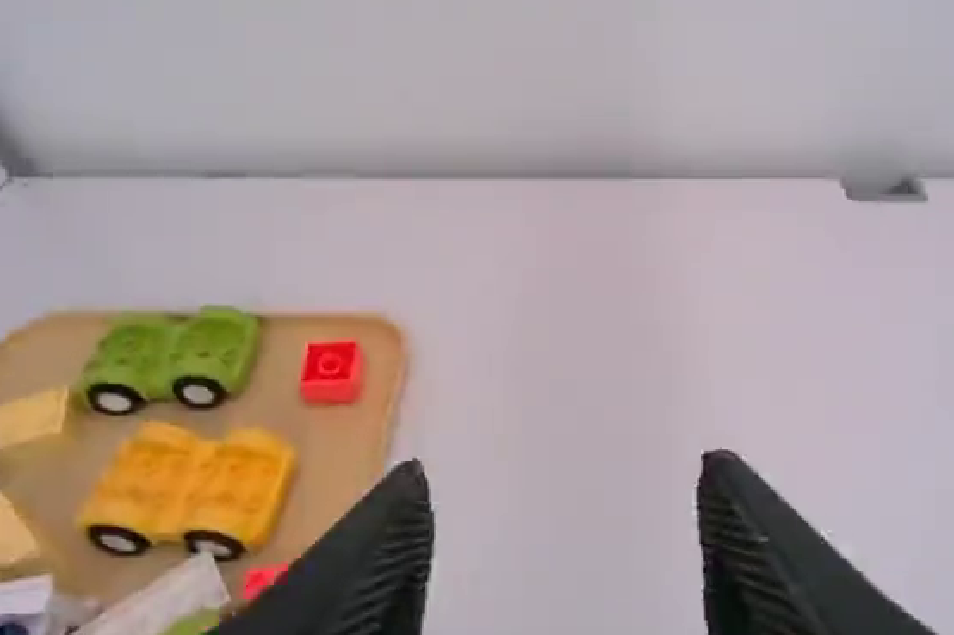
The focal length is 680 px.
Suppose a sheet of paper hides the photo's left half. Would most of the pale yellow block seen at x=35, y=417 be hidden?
yes
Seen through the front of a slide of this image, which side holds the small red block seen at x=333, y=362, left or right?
left
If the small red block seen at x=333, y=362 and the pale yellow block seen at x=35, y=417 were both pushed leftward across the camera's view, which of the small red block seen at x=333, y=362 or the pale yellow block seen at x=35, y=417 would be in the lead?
the pale yellow block
